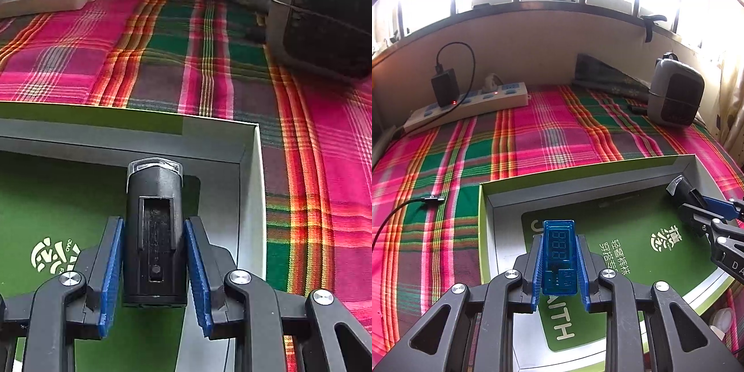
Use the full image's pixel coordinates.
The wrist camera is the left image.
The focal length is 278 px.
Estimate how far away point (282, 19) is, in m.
0.190
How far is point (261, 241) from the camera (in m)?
0.099
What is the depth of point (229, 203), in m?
0.145
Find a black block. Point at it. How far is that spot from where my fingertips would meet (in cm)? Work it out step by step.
Where the fingertips would meet: pixel (153, 232), depth ≈ 12.9 cm
Black block: pixel (155, 237), depth ≈ 10.8 cm
Forward = object depth − fingertip depth = 10.8 − 12.9 = -2.1 cm
Right of the fingertips ≈ 0.1 cm
Down from the fingertips ≈ -0.4 cm
Total distance = √(forward² + right² + down²) = √((-2.1)² + 0.1² + (-0.4)²) = 2.1 cm
